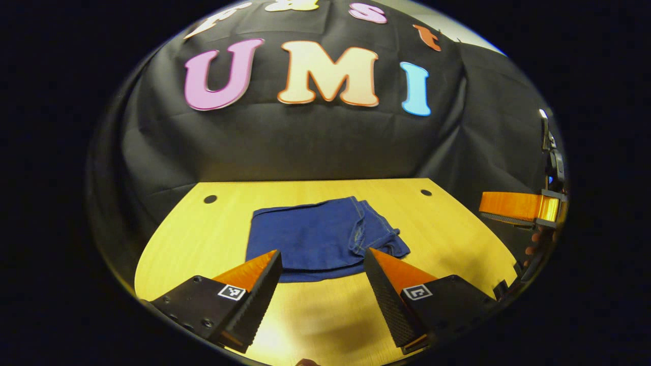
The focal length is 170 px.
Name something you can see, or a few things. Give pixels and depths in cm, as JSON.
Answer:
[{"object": "wooden table", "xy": [447, 229], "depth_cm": 37.6}, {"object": "dark blue jeans", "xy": [320, 236], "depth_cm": 34.5}]

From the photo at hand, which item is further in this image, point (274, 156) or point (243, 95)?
point (274, 156)

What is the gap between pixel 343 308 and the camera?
0.194m

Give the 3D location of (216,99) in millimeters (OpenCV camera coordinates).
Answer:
(-364, -327, 382)

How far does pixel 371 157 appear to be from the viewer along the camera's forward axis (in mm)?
611

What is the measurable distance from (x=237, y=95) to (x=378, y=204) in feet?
2.008

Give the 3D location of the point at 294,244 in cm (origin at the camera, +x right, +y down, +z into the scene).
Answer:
(-6.5, 13.9, 31.2)

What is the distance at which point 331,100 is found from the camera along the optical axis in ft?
1.526

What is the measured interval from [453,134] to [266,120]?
2.552 feet

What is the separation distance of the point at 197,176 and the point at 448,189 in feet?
3.873

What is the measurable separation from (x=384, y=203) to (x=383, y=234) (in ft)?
0.626

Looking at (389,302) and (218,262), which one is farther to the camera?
(218,262)

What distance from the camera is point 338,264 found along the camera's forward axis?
26.2cm

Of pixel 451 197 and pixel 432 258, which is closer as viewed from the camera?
pixel 432 258

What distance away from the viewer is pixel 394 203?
50.8 centimetres

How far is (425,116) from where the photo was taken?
0.526 metres

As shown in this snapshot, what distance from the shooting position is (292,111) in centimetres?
46.9

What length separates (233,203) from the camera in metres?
0.468
